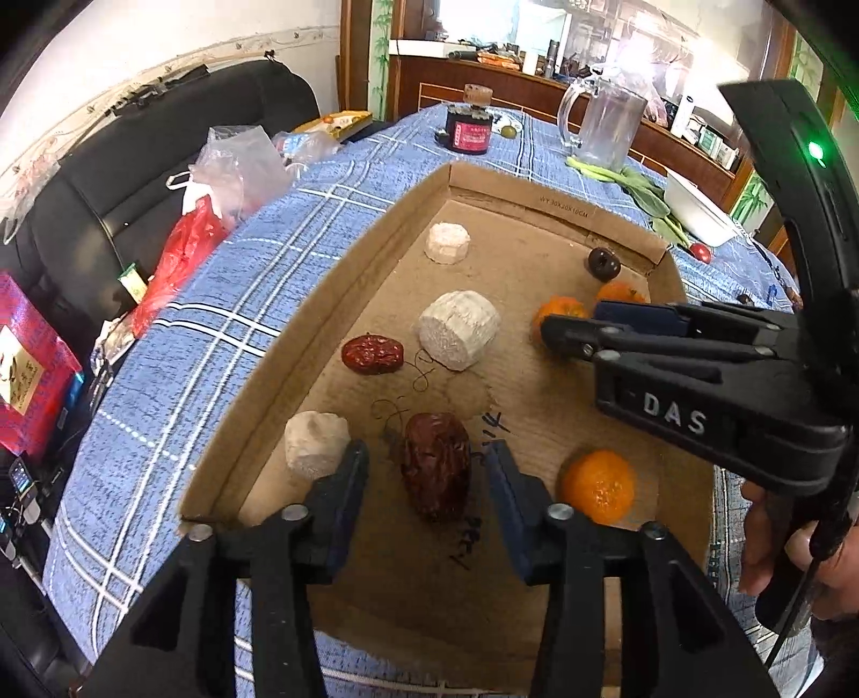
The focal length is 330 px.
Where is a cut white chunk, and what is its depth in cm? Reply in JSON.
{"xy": [455, 331], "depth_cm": 14.3}
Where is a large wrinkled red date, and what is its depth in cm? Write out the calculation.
Position in the image: (371, 355)
Edges: (341, 354), (403, 354)
Size in pixels = 403 - 341 = 62 px
Physical size ≈ 3.0 cm
Depth = focal length * physical size / size in pixels = 330 * 3.0 / 62 = 16.0 cm
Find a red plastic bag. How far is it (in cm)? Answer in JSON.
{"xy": [198, 231], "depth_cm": 46.0}
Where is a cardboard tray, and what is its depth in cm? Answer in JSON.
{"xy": [428, 597], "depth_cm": 10.7}
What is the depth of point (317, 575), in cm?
6.3
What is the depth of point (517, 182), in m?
0.234
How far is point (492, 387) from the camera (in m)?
0.163
